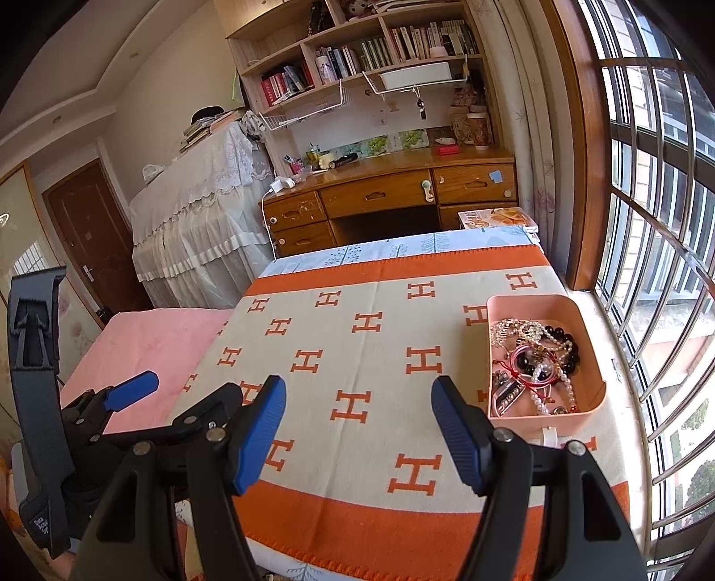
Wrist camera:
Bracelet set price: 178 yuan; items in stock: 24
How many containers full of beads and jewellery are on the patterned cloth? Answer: Just one
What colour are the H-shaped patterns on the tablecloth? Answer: The H-shaped patterns are orange.
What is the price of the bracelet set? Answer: 178 yuan
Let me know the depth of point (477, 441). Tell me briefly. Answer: Approximately 3in.
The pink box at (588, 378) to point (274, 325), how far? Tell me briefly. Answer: Best guess: 20in.
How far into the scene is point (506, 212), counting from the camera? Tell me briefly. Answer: Maybe 32in.
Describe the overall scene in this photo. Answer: A room is seen past black gripper parts with blue pads, with a table in front covered by a cream cloth with orange H-shaped patterns. A pink container of beads and jewellery sits on the right side of the cloth, next to a barred window. Behind are a wooden desk with drawers, shelves of books, a cloth-draped object and a brown door.
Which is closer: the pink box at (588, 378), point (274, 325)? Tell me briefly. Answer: The pink box at (588, 378).
